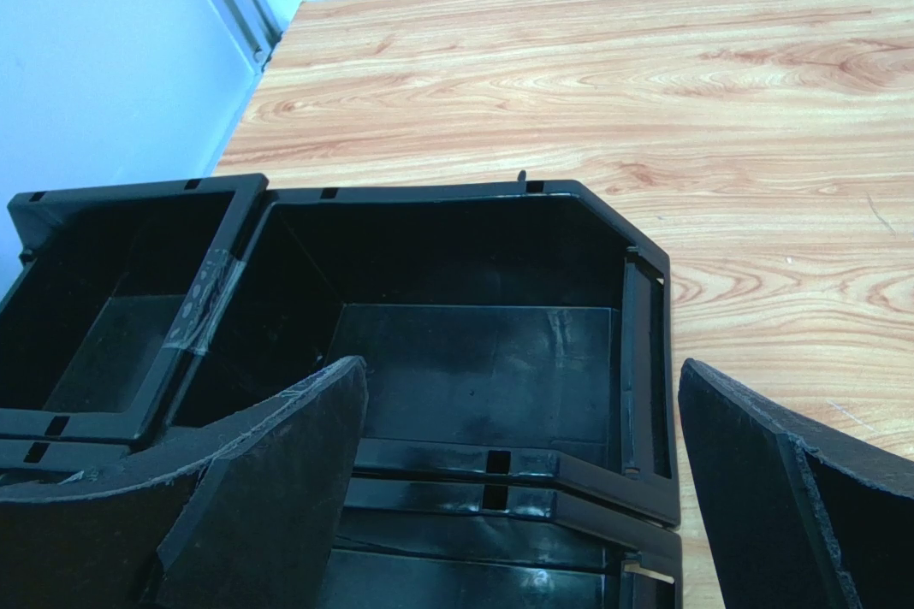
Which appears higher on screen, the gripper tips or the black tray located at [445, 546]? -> In the picture, the gripper tips appear higher than the black tray located at [445, 546].
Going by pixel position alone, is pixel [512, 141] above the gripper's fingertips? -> Yes.
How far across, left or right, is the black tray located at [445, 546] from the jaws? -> I'd say 0.028 metres to the left.
